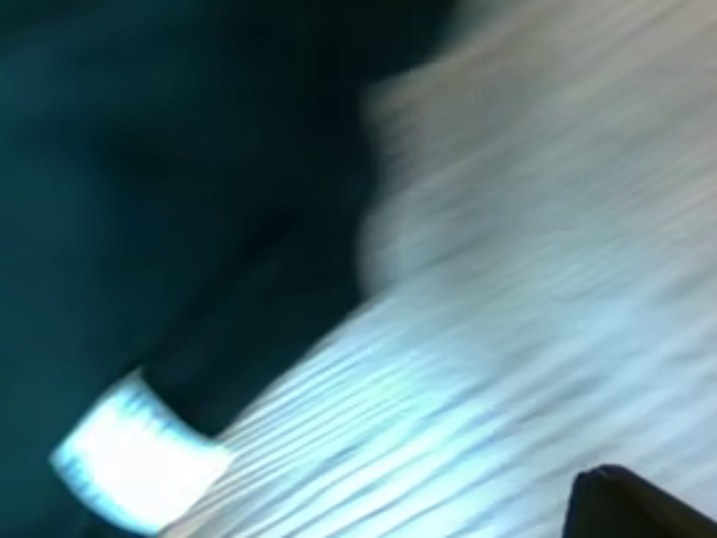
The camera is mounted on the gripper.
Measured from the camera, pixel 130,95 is 21 cm away.
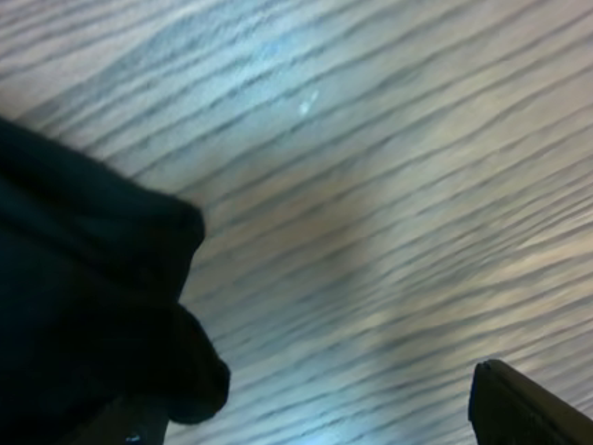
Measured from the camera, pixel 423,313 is 17 cm away.
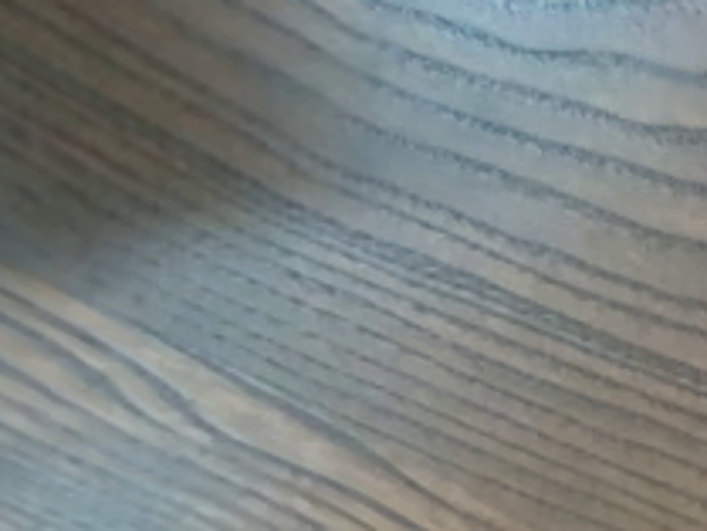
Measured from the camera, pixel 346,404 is 25 cm away.
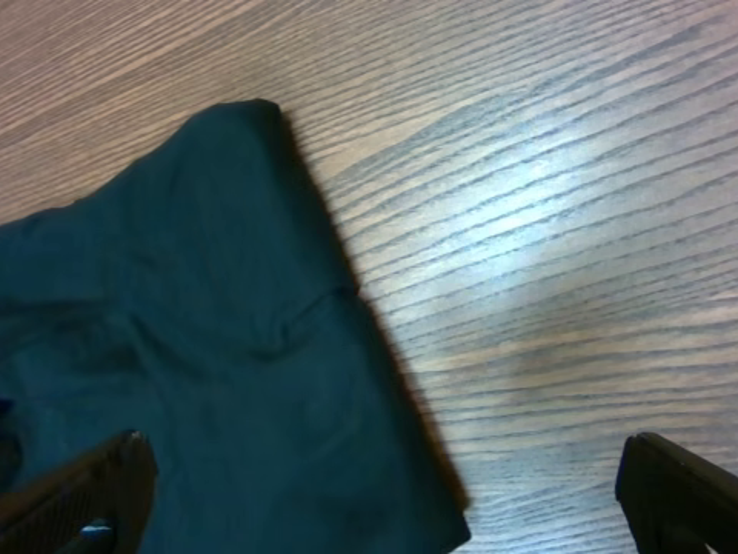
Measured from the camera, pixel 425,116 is 25 cm away.
